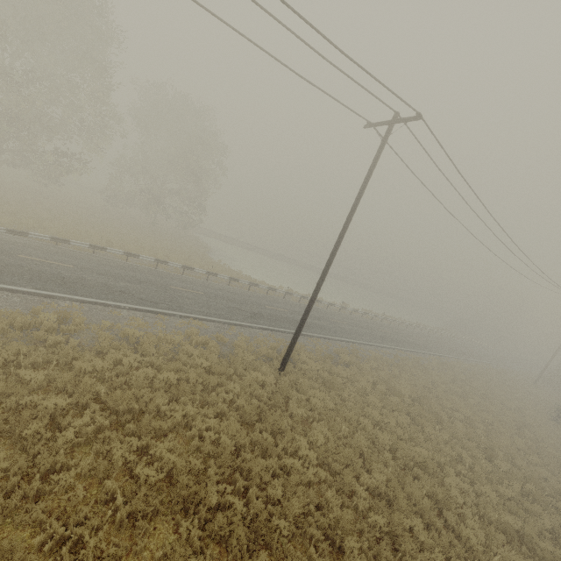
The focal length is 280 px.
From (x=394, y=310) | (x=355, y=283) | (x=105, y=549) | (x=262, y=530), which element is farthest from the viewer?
(x=355, y=283)

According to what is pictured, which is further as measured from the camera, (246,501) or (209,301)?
(209,301)

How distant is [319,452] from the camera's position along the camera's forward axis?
30.2 ft

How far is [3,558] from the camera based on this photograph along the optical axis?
4.52 meters

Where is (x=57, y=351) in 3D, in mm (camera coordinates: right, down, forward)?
(-7164, 2266, 9008)

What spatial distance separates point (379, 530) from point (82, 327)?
11.7 meters

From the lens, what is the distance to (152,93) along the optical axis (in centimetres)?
3212

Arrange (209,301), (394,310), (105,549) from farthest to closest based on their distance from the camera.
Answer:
(394,310)
(209,301)
(105,549)

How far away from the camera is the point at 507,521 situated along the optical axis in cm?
952

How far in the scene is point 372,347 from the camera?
78.7ft

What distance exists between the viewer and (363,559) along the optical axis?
6.57 meters

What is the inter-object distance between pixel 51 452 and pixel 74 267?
38.1ft

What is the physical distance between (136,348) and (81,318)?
2304 mm

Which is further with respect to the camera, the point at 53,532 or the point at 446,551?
the point at 446,551

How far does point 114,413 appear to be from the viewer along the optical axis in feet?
26.0

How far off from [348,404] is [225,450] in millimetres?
7472

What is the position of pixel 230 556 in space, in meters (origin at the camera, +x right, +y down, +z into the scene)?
(-1.01, 5.54, 5.64)

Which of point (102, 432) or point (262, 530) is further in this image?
point (102, 432)

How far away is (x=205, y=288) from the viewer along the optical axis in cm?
2050

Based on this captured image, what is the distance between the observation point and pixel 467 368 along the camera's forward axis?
30.9 m
